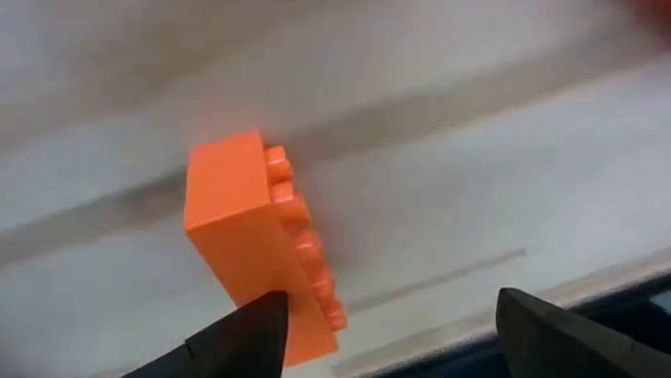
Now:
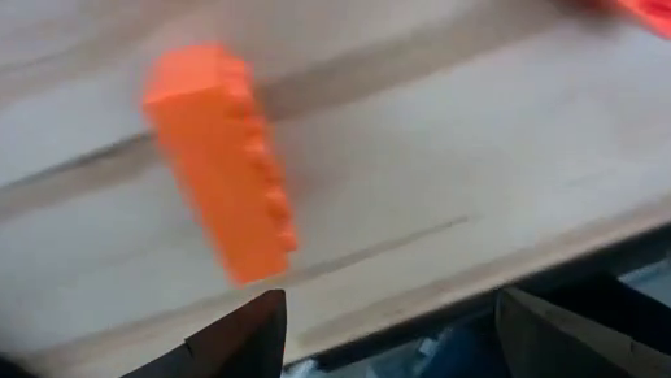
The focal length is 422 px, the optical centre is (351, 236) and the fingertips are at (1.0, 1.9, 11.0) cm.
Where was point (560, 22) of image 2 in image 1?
[662, 54]
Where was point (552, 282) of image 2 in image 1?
[594, 310]
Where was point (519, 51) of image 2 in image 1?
[606, 86]
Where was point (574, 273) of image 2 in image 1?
[619, 302]
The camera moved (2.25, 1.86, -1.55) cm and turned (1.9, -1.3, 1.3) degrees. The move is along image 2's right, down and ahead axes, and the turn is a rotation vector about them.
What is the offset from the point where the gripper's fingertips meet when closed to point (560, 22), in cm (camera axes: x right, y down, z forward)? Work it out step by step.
Match in image 1: (662, 54)
Lens distortion: small
Without the rotation = (662, 54) rotated by (-1.9, 1.3, -1.3) degrees = (668, 60)
Parallax in x = 668 − 560 = 108 px
Pixels from centre = 668 − 351 = 317 px
Depth = (focal length × move right − pixels from centre × move ahead) ÷ parallax = (422 × 2.25 − 317 × (-1.55)) ÷ 108 = (949.5 − (-491.35)) ÷ 108 = 1440.85 ÷ 108 = 13.3 cm
Right of the camera = (x − centre x) × depth ÷ focal length = (560 − 351) × 13.3 ÷ 422 = 6.6 cm
Down from the camera = (y − centre y) × depth ÷ focal length = (22 − 236) × 13.3 ÷ 422 = -6.7 cm
Offset = (right, down, depth) − fingertips = (6.6, -6.7, 13.3) − (1.0, 1.9, 11.0) = (5.6, -8.6, 2.3) cm
Between the fingers? no
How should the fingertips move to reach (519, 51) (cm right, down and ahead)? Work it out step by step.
Match in image 1: (606, 86)
Lens distortion: small
Without the rotation = (606, 86) rotated by (-1.9, 1.3, -1.3) degrees = (613, 94)
Parallax in x = 613 − 519 = 94 px
Pixels from centre = 613 − 351 = 262 px
Depth = (focal length × move right − pixels from centre × move ahead) ÷ parallax = (422 × 2.25 − 262 × (-1.55)) ÷ 94 = (949.5 − (-406.1)) ÷ 94 = 1355.6 ÷ 94 = 14.4 cm
Right of the camera = (x − centre x) × depth ÷ focal length = (519 − 351) × 14.4 ÷ 422 = 5.7 cm
Down from the camera = (y − centre y) × depth ÷ focal length = (51 − 236) × 14.4 ÷ 422 = -6.3 cm
Offset = (right, down, depth) − fingertips = (5.7, -6.3, 14.4) − (1.0, 1.9, 11.0) = (4.7, -8.2, 3.4) cm
Between the fingers? no
